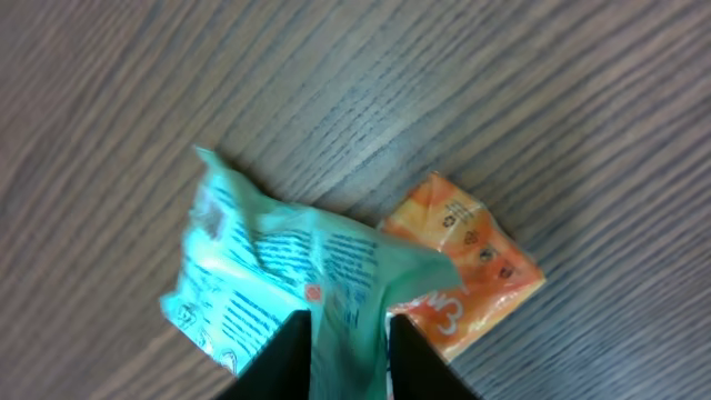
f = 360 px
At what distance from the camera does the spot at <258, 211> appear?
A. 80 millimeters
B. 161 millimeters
B.
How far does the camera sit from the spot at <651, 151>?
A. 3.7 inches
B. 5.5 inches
B.
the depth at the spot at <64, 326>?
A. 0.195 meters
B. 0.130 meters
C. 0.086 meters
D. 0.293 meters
A.
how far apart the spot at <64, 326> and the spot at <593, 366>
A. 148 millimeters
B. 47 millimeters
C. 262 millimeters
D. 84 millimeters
C.
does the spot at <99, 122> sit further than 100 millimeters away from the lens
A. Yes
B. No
A.
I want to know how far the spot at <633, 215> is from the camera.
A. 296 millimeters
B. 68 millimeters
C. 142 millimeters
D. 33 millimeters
C.
